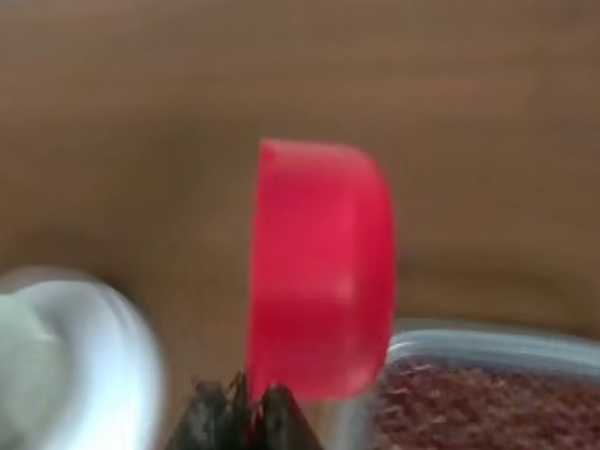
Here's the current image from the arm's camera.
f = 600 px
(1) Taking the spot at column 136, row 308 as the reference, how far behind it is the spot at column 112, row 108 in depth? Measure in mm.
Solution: around 74mm
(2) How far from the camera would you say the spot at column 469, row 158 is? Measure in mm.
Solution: around 403mm
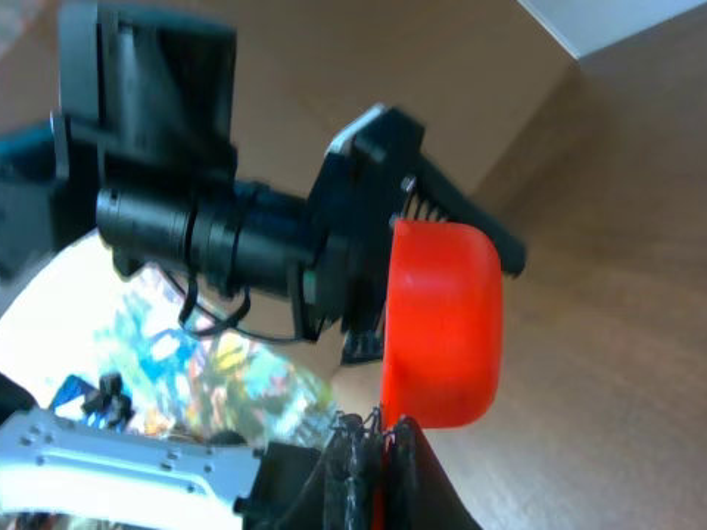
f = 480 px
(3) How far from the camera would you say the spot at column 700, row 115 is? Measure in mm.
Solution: around 475mm
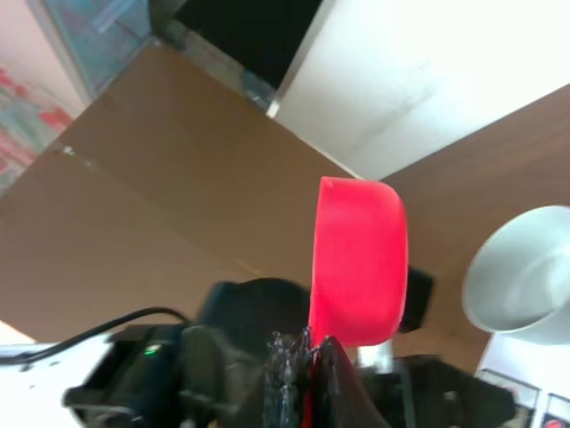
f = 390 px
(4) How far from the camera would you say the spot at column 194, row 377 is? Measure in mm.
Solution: around 211mm
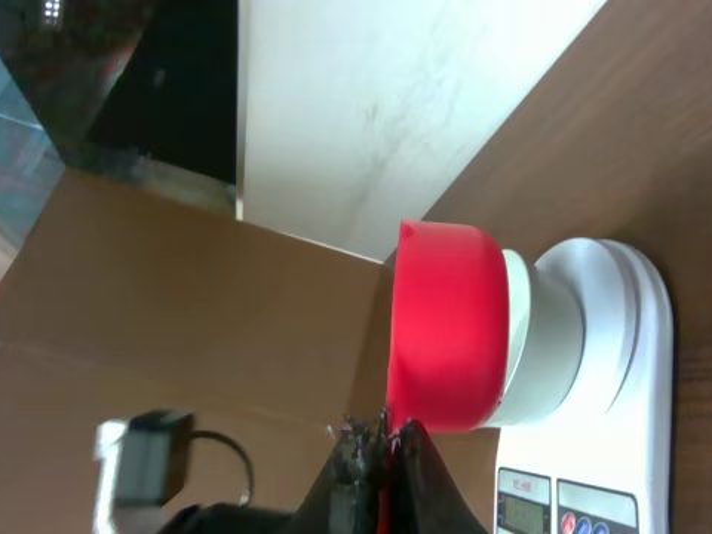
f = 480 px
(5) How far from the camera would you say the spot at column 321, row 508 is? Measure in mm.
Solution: around 61mm
